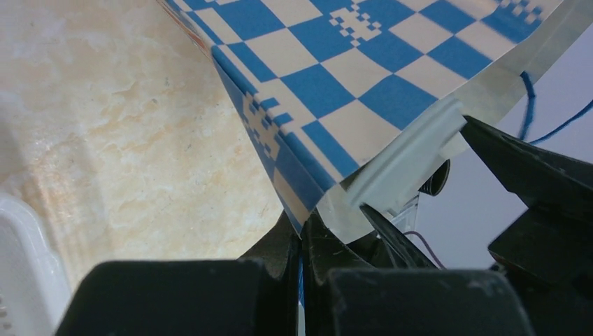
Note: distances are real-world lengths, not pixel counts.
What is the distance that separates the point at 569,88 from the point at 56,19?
819 mm

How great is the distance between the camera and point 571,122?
1.986 ft

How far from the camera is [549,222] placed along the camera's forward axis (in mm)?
179

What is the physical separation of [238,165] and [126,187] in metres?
0.148

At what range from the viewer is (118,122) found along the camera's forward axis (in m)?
0.321

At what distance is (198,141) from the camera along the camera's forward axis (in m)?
0.390

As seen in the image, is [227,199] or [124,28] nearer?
[124,28]

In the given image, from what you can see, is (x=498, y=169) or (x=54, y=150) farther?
(x=54, y=150)

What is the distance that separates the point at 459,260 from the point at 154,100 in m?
0.883

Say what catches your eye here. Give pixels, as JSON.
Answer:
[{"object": "blue-and-white checked bag", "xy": [349, 70]}]

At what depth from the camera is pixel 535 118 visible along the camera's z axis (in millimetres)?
647

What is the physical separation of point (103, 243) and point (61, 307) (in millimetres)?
117

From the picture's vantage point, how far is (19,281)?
28.0 cm

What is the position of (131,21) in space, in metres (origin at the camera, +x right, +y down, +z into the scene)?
(-0.173, -0.149, 0.303)

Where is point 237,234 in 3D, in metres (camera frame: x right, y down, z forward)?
(-0.102, 0.105, 0.478)

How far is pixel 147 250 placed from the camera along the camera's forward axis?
384 millimetres

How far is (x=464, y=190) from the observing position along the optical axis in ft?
2.645

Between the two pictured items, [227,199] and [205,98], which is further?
[227,199]
